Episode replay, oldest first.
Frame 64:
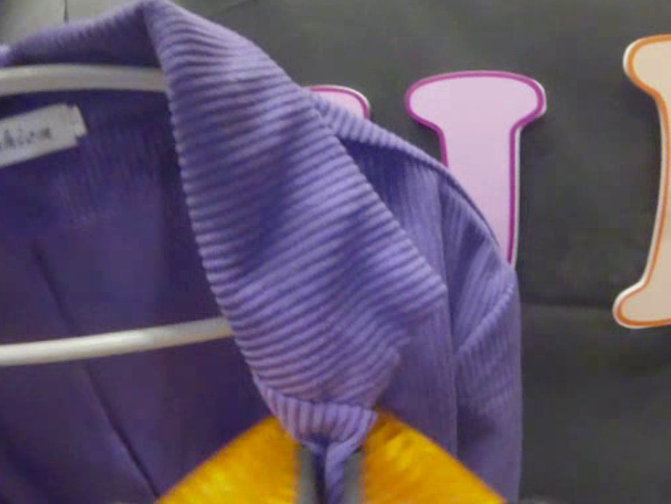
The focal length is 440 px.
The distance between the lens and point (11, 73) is 0.083 meters.
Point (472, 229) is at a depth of 0.150 meters.
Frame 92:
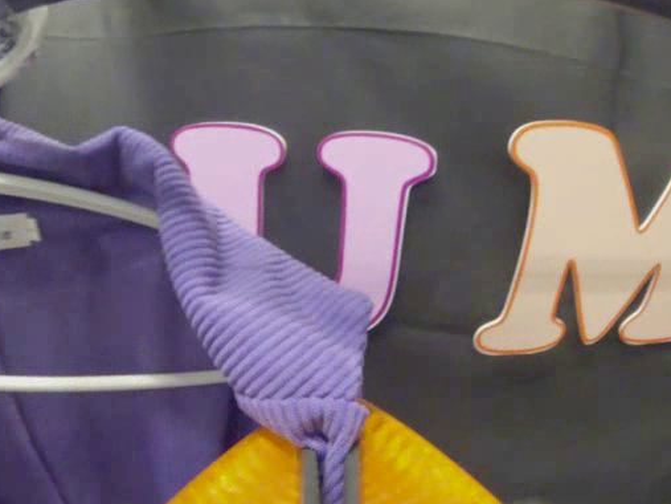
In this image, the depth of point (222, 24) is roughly 0.435 meters.
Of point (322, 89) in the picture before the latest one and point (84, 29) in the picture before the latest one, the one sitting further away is point (322, 89) in the picture before the latest one.
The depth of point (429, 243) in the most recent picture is 0.456 meters.
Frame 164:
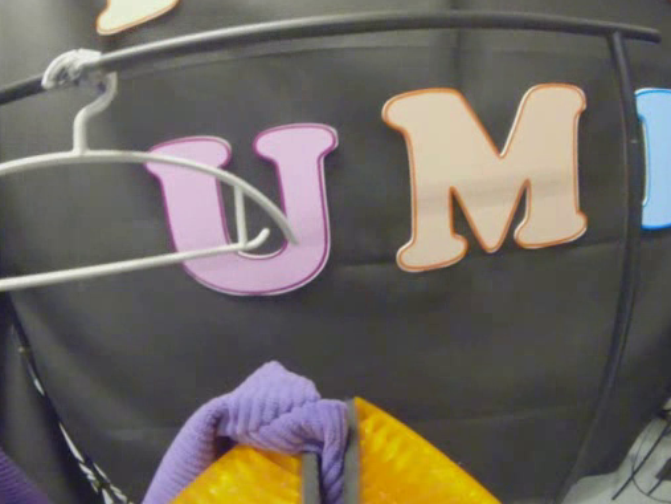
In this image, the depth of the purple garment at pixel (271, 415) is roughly 0.116 meters.
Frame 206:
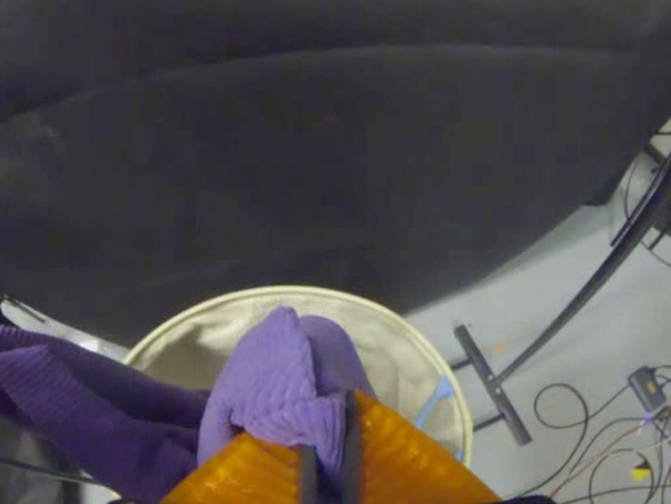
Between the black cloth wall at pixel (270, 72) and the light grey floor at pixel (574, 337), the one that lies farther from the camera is the light grey floor.
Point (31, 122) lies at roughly 0.364 meters from the camera.
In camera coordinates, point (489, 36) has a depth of 0.404 meters.
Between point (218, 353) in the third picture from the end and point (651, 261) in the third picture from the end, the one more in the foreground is point (218, 353) in the third picture from the end.
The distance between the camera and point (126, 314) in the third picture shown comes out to 0.659 meters.
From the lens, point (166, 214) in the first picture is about 0.132 meters away.
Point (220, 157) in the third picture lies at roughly 0.630 meters from the camera.
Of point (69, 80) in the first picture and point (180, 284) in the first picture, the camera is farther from point (180, 284) in the first picture.
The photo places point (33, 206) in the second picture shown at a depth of 0.141 meters.
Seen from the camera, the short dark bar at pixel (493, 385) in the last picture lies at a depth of 0.801 meters.
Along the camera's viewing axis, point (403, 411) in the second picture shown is 0.518 meters out.
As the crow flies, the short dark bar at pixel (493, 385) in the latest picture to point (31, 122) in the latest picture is 0.931 meters.
